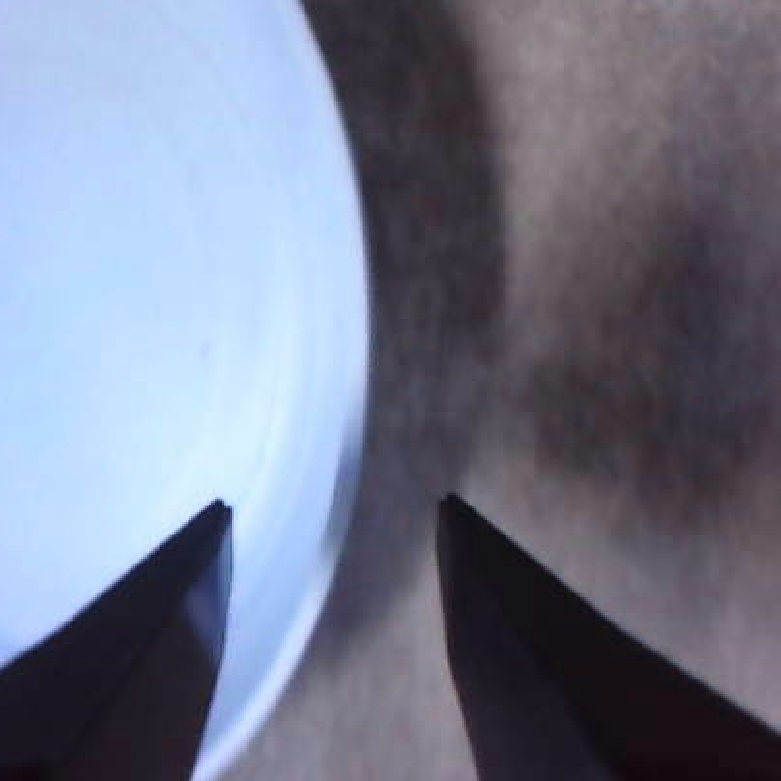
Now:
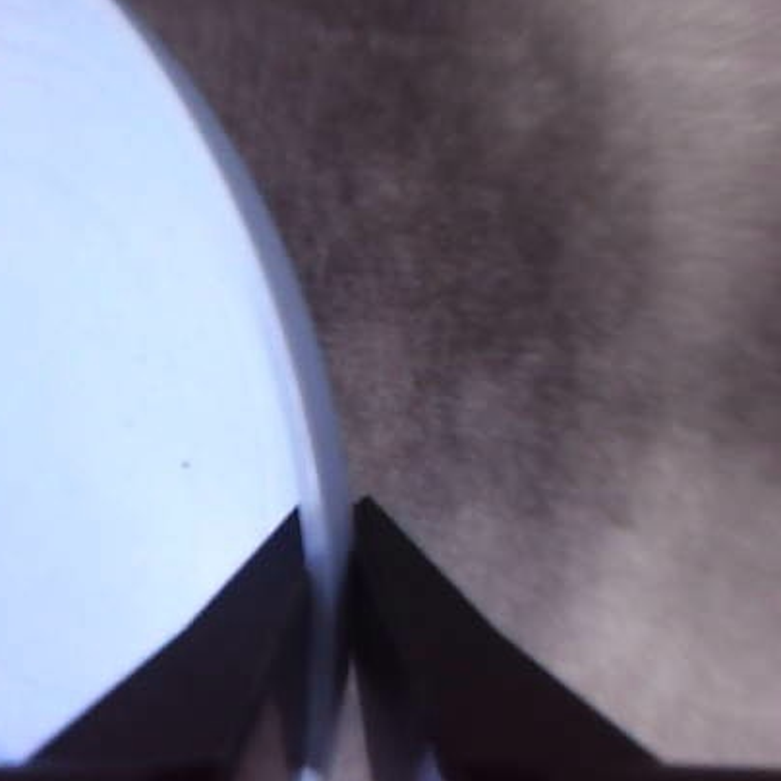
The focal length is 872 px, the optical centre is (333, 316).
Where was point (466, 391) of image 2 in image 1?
[455, 373]
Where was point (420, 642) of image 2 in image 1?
on the gripper
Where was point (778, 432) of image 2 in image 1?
out of view
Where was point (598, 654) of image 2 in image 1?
hidden
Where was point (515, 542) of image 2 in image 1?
hidden
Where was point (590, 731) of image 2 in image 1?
on the gripper
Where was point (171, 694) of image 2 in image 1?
on the gripper
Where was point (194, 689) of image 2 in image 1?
on the gripper
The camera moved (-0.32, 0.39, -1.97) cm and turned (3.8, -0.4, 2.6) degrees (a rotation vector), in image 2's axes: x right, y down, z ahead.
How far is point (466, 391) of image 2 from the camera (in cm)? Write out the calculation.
Match in image 1: (455, 373)
Lens distortion: small
Corrected for the turn = (455, 373) rotated by (-3.8, 0.4, -2.6) degrees = (466, 426)
Shift in y = 426 - 391 = 35 px
Pixels from centre = 426 - 316 = 110 px
Depth = (focal length × move down - pixels from centre × move ahead) / shift = (872 × 0.39 - 110 × (-1.97)) / 35 = (340.08 - (-216.7)) / 35 = 556.78 / 35 = 15.9 cm
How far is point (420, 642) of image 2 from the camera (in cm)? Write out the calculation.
Match in image 1: it moves with the camera, so can't triangulate
Depth by eye ≈ 8.3 cm
